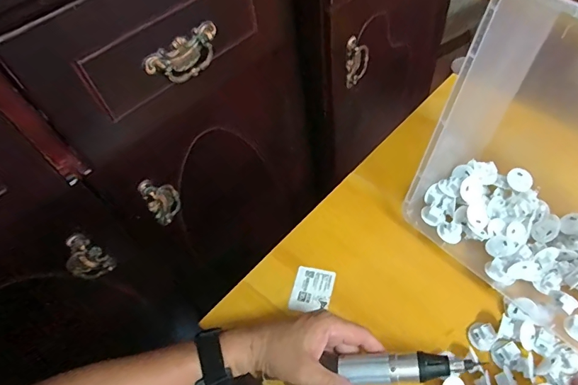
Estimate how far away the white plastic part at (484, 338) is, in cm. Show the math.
Endpoints: (467, 336), (497, 336)
True size: about 3.6 cm
Size in pixels = 497 - 467 = 30 px
Focal length: about 420 px
Depth = focal length * true size / size in pixels = 420 * 3.6 / 30 = 50.4 cm
